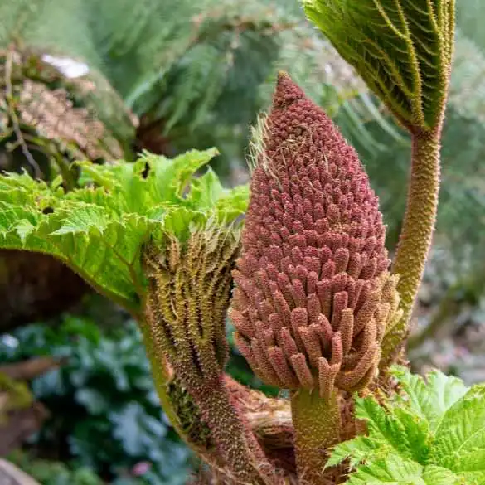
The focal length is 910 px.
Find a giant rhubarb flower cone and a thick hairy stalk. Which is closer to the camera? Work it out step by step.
Giant rhubarb flower cone: at (310, 266), depth ≈ 83.3 cm
Thick hairy stalk: at (417, 227), depth ≈ 93.9 cm
Comparison: 83.3 < 93.9
Closer: giant rhubarb flower cone
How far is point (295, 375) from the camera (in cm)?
85.7
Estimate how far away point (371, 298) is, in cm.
84.7
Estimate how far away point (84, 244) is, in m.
0.948
